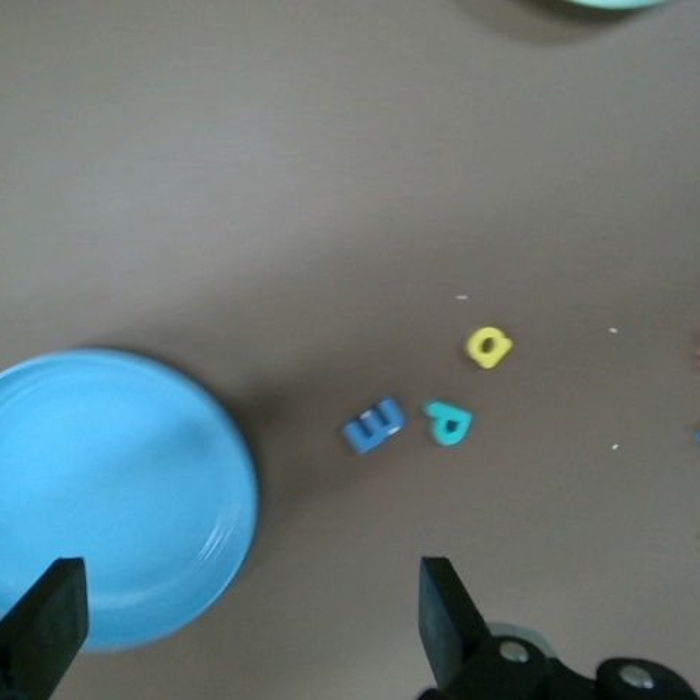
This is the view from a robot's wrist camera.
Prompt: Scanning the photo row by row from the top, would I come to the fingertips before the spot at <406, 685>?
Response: yes

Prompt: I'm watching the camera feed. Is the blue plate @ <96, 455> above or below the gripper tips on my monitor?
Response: above

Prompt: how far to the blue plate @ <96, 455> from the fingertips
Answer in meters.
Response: 0.225

